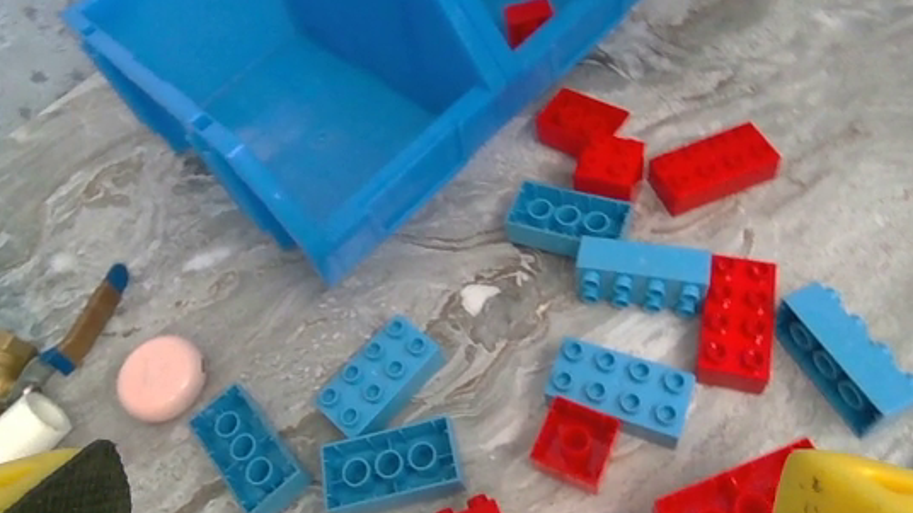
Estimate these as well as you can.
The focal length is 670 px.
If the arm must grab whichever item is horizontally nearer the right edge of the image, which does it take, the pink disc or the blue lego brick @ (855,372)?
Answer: the blue lego brick
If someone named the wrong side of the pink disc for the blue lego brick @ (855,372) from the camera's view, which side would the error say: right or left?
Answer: left
